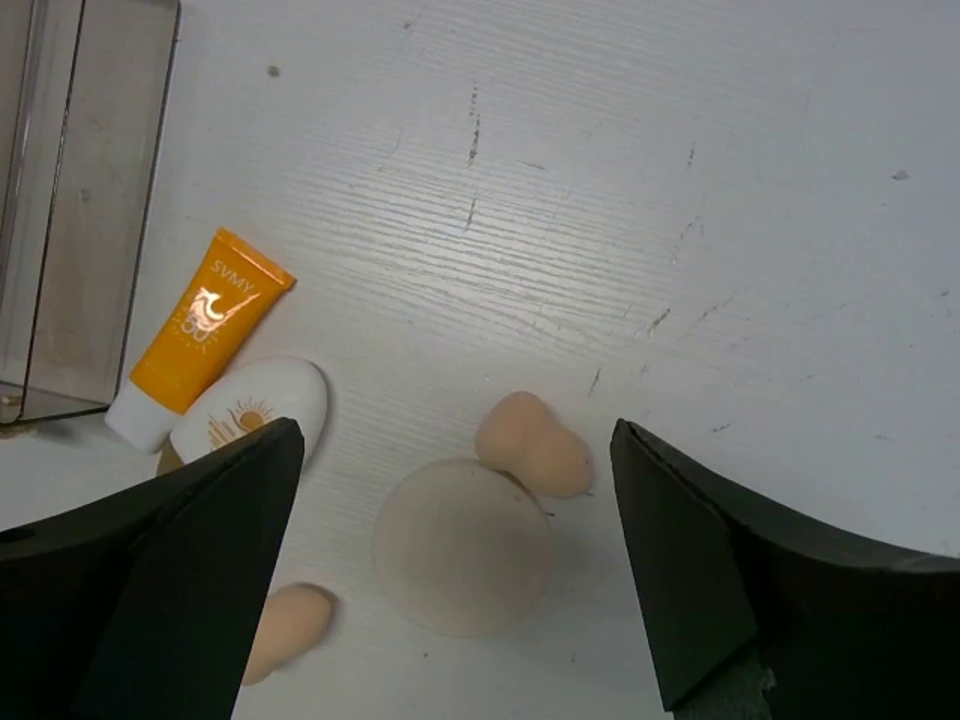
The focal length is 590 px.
Input: As the wrist camera sees it, which direction, right or left, brings the gripper toward contact with the orange tube? Format: JSON
Output: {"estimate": "left"}
Input: Ranking the objects by how close they appear to the image's bottom edge, closest first, does the beige sponge rank above the orange tube? Format: JSON
Output: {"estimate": "yes"}
Input: Of the beige sponge and the orange tube, how many sit further right in the photo than the orange tube: one or none? Format: JSON
Output: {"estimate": "one"}
